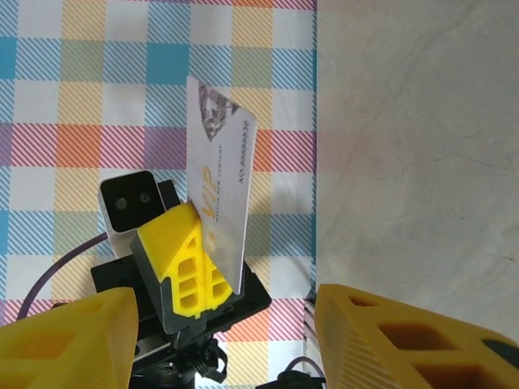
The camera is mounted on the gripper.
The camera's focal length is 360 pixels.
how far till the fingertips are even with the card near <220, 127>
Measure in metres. It's 0.063 m.
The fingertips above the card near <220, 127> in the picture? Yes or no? No.
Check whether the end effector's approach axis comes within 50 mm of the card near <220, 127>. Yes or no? Yes.
